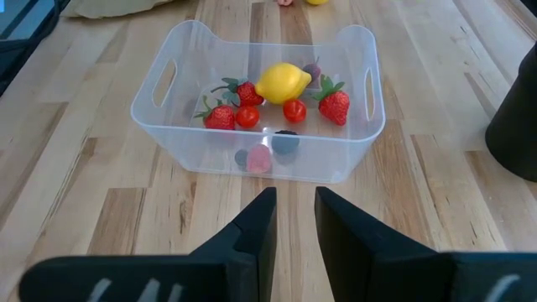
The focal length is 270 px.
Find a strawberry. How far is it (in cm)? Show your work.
Position in the image: (334, 104)
Edges: (315, 95), (349, 105)
Apparent span = sqrt((349 - 315)^2 + (105 - 95)^2) = 35 px
Actual span ≈ 4.0 cm
Distance = focal length * actual span / apparent span = 270 * 4.0 / 35 = 30.9 cm
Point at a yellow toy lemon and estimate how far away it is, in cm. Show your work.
Position in the image: (284, 80)
Edges: (270, 101), (294, 65)
Apparent span = sqrt((294 - 270)^2 + (101 - 65)^2) = 43 px
Actual span ≈ 4.5 cm
Distance = focal length * actual span / apparent span = 270 * 4.5 / 43 = 28.3 cm
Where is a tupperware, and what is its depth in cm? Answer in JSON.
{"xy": [207, 59], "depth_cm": 33.3}
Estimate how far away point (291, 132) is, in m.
0.29
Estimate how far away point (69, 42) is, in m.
0.40
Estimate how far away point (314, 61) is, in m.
0.33
